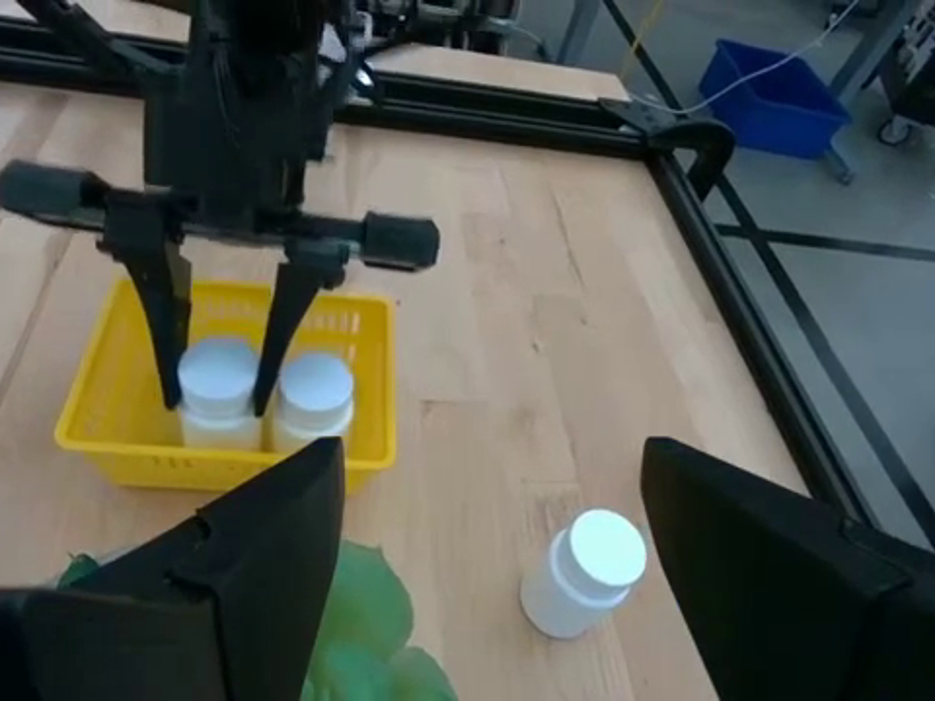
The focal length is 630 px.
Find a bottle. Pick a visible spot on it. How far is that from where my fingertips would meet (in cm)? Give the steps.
Where the fingertips would meet: pixel (491, 463), depth: about 10.9 cm
Bottle: pixel (575, 587), depth: about 28.3 cm
Ahead = object depth - fingertip depth = 28.3 - 10.9 = 17.4 cm
Right of the fingertips: about 5.5 cm
Down from the fingertips: about 8.5 cm
Distance = sqrt(ahead^2 + right^2 + down^2) = sqrt(17.4^2 + 5.5^2 + 8.5^2) = 20.1 cm
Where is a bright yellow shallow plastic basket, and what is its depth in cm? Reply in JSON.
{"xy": [117, 425], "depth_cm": 32.6}
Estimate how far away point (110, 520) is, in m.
0.312
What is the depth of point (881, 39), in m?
2.458
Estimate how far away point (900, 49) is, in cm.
282.6
